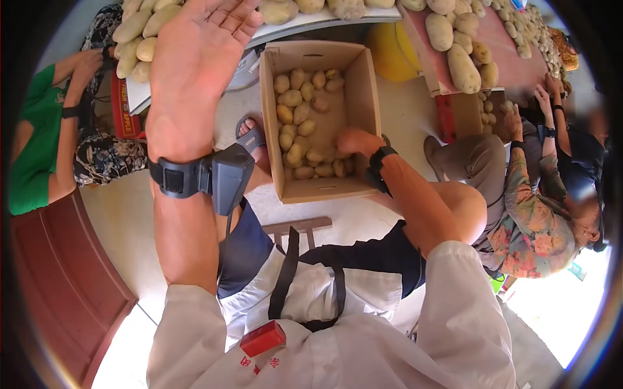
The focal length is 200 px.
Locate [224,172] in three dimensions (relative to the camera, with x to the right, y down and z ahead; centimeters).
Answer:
(-7.1, -2.0, 15.1)

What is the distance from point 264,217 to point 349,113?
50.0 centimetres

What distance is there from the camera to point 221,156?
0.485 feet

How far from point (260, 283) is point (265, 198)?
16.77 inches

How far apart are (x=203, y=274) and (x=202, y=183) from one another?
0.441ft

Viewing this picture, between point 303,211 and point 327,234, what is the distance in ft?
0.435

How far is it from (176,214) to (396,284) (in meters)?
0.400

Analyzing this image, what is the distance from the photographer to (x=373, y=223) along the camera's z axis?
800 mm

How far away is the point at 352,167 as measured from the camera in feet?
2.240

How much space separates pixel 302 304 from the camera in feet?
1.064

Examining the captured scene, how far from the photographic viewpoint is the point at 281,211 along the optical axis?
76.2cm

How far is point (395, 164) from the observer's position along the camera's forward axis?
34.4 cm

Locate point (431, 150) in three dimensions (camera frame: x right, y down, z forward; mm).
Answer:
(504, -195, 716)

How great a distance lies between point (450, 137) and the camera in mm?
655

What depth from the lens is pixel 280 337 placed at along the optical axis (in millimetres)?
193

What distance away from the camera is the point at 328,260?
0.411 metres

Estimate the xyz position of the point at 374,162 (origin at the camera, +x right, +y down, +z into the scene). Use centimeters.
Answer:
(12.7, -7.0, 38.9)

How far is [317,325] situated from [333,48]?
2.228 feet
